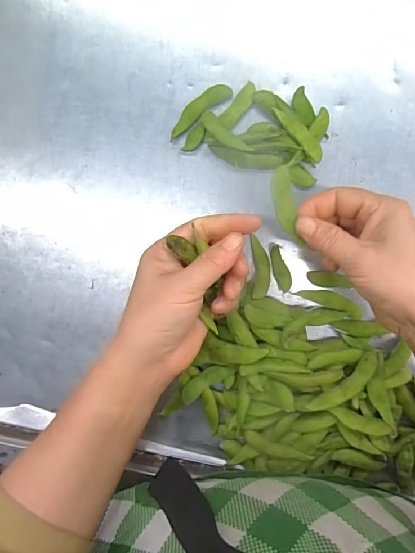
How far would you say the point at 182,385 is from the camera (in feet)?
1.262

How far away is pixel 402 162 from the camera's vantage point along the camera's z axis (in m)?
0.369

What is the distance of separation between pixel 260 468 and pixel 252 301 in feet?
0.509

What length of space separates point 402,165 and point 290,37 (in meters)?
0.146

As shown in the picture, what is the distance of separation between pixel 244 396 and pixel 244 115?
0.245 m

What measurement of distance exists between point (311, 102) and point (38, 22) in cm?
24.8

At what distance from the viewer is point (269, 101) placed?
14.23 inches

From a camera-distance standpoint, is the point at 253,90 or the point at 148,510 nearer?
the point at 148,510

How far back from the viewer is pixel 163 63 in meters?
0.373

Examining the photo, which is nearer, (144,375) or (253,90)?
(144,375)

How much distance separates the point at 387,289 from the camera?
0.882 ft

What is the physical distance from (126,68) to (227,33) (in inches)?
3.63

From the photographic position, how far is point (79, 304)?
399 mm

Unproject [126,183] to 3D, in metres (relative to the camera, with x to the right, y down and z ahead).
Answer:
(-0.073, -0.083, 0.385)

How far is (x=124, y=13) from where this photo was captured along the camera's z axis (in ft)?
1.211

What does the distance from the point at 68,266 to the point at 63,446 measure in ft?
0.576

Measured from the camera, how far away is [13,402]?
41.7 cm

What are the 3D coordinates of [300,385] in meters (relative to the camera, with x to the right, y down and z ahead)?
(0.077, 0.090, 0.357)

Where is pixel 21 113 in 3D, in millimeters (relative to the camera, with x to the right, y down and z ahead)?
(-168, -147, 386)

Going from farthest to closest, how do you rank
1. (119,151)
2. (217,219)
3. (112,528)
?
(119,151)
(112,528)
(217,219)

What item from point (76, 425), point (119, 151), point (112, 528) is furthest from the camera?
point (119, 151)

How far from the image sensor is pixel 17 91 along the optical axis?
38.5 cm

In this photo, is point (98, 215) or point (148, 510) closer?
point (148, 510)
